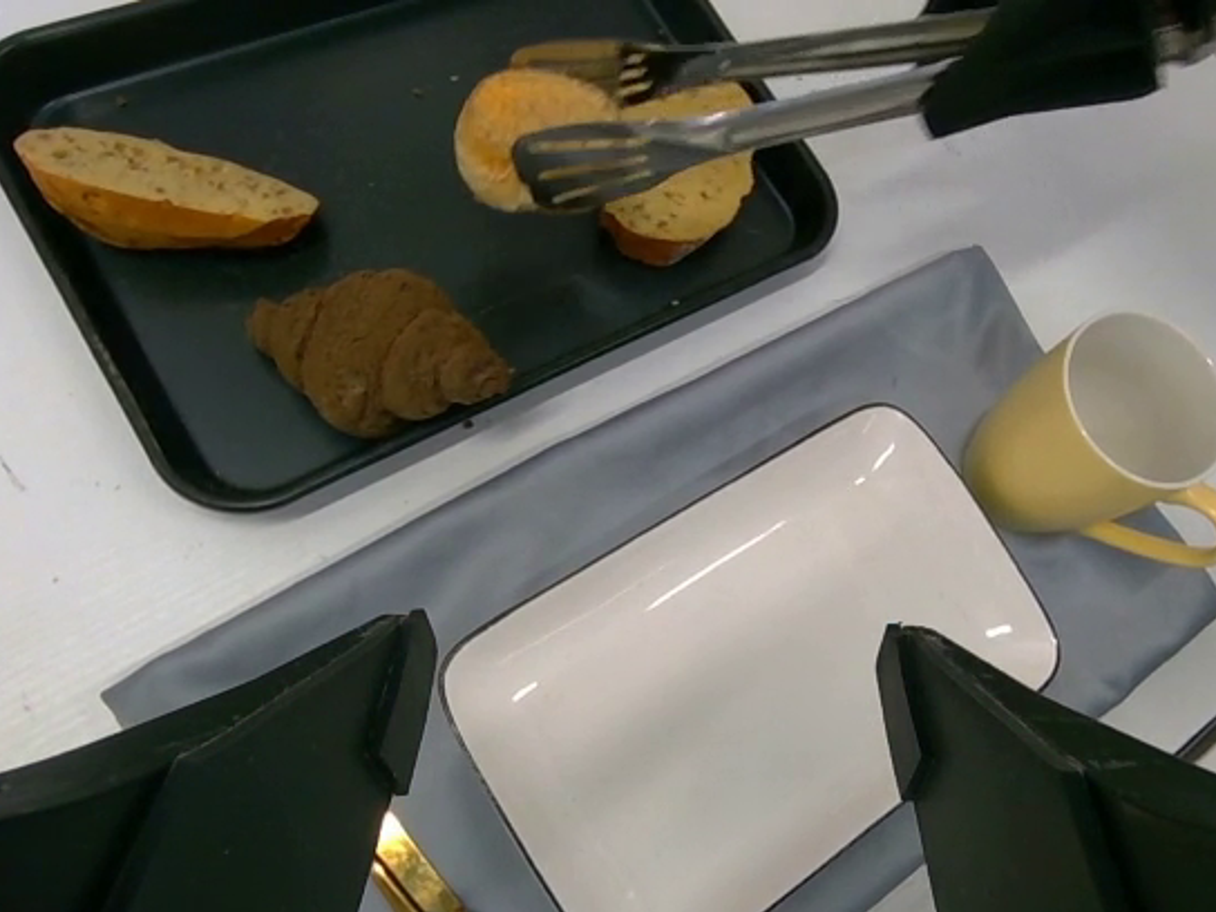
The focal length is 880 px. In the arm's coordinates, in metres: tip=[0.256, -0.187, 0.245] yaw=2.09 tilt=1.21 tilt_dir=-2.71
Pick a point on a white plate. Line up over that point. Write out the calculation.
White plate: pixel (669, 720)
Going straight down, the gripper lands at: (544, 749)
Gap right in the image ≈ 0.050 m
Gap up in the image ≈ 0.014 m
Image right, in the arm's axes = (cos(yaw), sin(yaw)) = (cos(2.09), sin(2.09)) = (-0.496, 0.868)
Image up, in the arm's axes = (-sin(yaw), cos(yaw)) = (-0.868, -0.496)
Move = gap right × image right + gap up × image up = 0.050 × (-0.496, 0.868) + 0.014 × (-0.868, -0.496) = (-0.037, 0.036) m
Goal = tip + move = (0.256, -0.187) + (-0.037, 0.036) = (0.219, -0.151) m
Distance to move = √((-0.037)² + 0.036²) = 0.052 m
Already lined up (within 0.02 m)? 0.052 ≥ 0.02, so no
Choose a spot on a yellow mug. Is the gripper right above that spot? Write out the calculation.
Yellow mug: pixel (1116, 425)
Going straight down, the gripper lands at: (544, 749)
Gap right in the image ≈ 0.253 m
Gap up in the image ≈ 0.153 m
Image right, in the arm's axes = (cos(yaw), sin(yaw)) = (cos(2.09), sin(2.09)) = (-0.496, 0.868)
Image up, in the arm's axes = (-sin(yaw), cos(yaw)) = (-0.868, -0.496)
Move = gap right × image right + gap up × image up = 0.253 × (-0.496, 0.868) + 0.153 × (-0.868, -0.496) = (-0.258, 0.144) m
Goal = tip + move = (0.256, -0.187) + (-0.258, 0.144) = (-0.002, -0.043) m
Distance to move = √((-0.258)² + 0.144²) = 0.295 m
Lined up (within 0.02 m)? 0.295 ≥ 0.02, so no
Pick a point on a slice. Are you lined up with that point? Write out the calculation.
Slice: pixel (133, 191)
Going straight down, the gripper lands at: (544, 749)
Gap right in the image ≈ -0.179 m
Gap up in the image ≈ 0.212 m
Image right, in the arm's axes = (cos(yaw), sin(yaw)) = (cos(2.09), sin(2.09)) = (-0.496, 0.868)
Image up, in the arm's axes = (-sin(yaw), cos(yaw)) = (-0.868, -0.496)
Move = gap right × image right + gap up × image up = -0.179 × (-0.496, 0.868) + 0.212 × (-0.868, -0.496) = (-0.095, -0.261) m
Goal = tip + move = (0.256, -0.187) + (-0.095, -0.261) = (0.161, -0.448) m
Distance to move = √((-0.095)² + (-0.261)²) = 0.278 m
Lined up (within 0.02 m)? 0.278 ≥ 0.02, so no
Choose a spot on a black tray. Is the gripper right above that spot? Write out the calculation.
Black tray: pixel (331, 95)
Going straight down, the gripper lands at: (544, 749)
Gap right in the image ≈ -0.120 m
Gap up in the image ≈ 0.307 m
Image right, in the arm's axes = (cos(yaw), sin(yaw)) = (cos(2.09), sin(2.09)) = (-0.496, 0.868)
Image up, in the arm's axes = (-sin(yaw), cos(yaw)) = (-0.868, -0.496)
Move = gap right × image right + gap up × image up = -0.120 × (-0.496, 0.868) + 0.307 × (-0.868, -0.496) = (-0.207, -0.256) m
Goal = tip + move = (0.256, -0.187) + (-0.207, -0.256) = (0.049, -0.443) m
Distance to move = √((-0.207)² + (-0.256)²) = 0.329 m
Lined up (within 0.02 m)? 0.329 ≥ 0.02, so no
